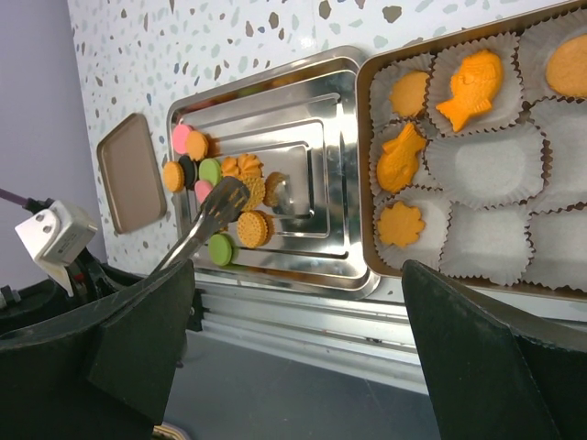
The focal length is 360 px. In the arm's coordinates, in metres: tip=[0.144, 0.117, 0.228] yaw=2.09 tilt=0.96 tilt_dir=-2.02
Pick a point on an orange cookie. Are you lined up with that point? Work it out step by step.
Orange cookie: at (251, 226)
Spot straight below the gripper: (446, 222)
Offset right in the picture ≈ -0.246 m
Offset up in the picture ≈ -0.027 m
Picture right, in the arm's axes = (cos(yaw), sin(yaw)) = (cos(2.09), sin(2.09)) = (-0.496, 0.868)
Picture up, in the arm's axes = (-sin(yaw), cos(yaw)) = (-0.868, -0.496)
Move = offset right · picture right + offset up · picture up = -0.246 · (-0.496, 0.868) + (-0.027) · (-0.868, -0.496) = (0.145, -0.200) m
Goal = tip + move = (0.144, 0.117) + (0.145, -0.200) = (0.289, -0.083) m
Distance to move = √(0.145² + (-0.200)²) = 0.247 m
Lined up (within 0.02 m)? 0.247 ≥ 0.02, so no
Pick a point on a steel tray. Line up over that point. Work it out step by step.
Steel tray: at (290, 115)
Spot straight below the gripper: (446, 222)
Offset right in the picture ≈ -0.188 m
Offset up in the picture ≈ 0.108 m
Picture right, in the arm's axes = (cos(yaw), sin(yaw)) = (cos(2.09), sin(2.09)) = (-0.496, 0.868)
Picture up, in the arm's axes = (-sin(yaw), cos(yaw)) = (-0.868, -0.496)
Move = offset right · picture right + offset up · picture up = -0.188 · (-0.496, 0.868) + 0.108 · (-0.868, -0.496) = (0.000, -0.217) m
Goal = tip + move = (0.144, 0.117) + (0.000, -0.217) = (0.144, -0.100) m
Distance to move = √(0.000² + (-0.217)²) = 0.217 m
Lined up before the move (within 0.02 m)? 0.217 ≥ 0.02, so no
